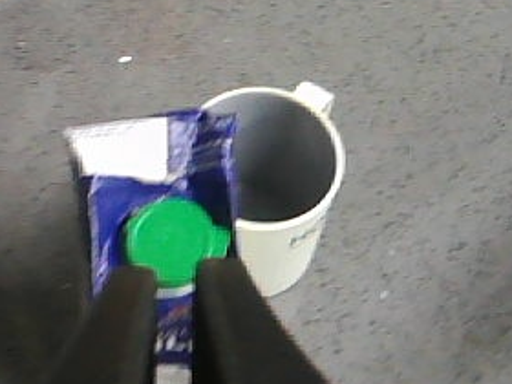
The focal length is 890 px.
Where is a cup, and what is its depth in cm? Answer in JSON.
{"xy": [284, 149], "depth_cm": 49.3}
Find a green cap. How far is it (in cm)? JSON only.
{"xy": [170, 234], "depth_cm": 31.4}
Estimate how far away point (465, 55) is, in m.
0.587
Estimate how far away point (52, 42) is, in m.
0.606
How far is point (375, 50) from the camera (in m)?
0.592
